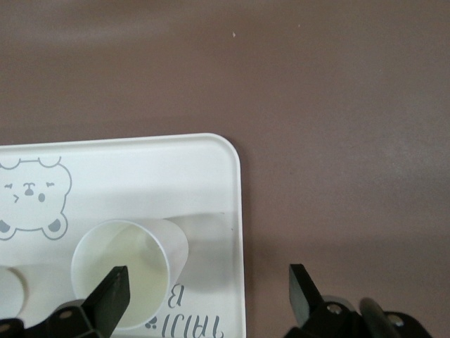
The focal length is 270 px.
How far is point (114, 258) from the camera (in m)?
0.24
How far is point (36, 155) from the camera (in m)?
0.30
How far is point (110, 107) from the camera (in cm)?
29.3
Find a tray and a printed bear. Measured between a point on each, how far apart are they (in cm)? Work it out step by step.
Tray: at (181, 179), depth ≈ 27.5 cm
Printed bear: at (35, 188), depth ≈ 30.1 cm
Gap across the image ≈ 16.9 cm
Depth gap = 30.1 − 27.5 = 2.6 cm
Total distance = √(gap across the image² + depth gap²) = √(16.9² + 2.6²) = 17.1 cm
